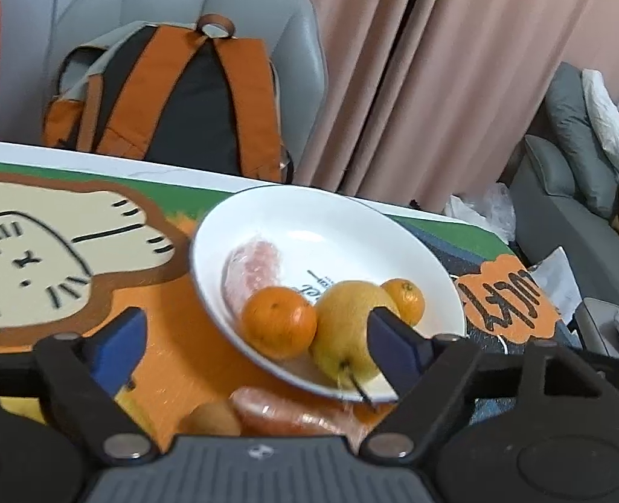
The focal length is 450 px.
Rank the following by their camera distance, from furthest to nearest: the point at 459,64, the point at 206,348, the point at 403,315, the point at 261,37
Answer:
the point at 459,64 > the point at 261,37 > the point at 403,315 > the point at 206,348

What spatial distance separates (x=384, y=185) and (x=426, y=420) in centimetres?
181.1

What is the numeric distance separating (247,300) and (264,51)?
1.664 ft

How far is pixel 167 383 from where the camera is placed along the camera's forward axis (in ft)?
0.806

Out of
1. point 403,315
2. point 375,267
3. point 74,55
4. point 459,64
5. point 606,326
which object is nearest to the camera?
point 403,315

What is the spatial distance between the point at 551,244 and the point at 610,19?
1127 mm

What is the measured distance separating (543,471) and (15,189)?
0.386 m

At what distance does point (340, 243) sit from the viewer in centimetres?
37.9

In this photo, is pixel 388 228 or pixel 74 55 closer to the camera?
pixel 388 228

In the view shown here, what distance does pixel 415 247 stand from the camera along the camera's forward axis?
1.229 feet

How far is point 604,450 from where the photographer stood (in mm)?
53

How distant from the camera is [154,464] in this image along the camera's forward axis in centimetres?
5.5

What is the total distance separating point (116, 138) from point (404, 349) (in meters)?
0.532

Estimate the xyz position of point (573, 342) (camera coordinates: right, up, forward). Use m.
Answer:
(0.283, -0.102, 0.414)

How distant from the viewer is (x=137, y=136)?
1.801 ft

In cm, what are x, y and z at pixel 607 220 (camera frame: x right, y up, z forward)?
(134.9, 10.0, 169.7)

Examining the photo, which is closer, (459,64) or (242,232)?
(242,232)

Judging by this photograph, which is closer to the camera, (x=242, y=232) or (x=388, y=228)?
(x=242, y=232)

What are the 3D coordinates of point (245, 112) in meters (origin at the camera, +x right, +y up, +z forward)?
(-0.090, 0.198, 0.614)

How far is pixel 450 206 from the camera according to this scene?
1.950 metres

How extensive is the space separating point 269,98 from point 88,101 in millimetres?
261

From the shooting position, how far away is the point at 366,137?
64.67 inches

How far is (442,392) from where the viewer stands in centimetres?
8.1
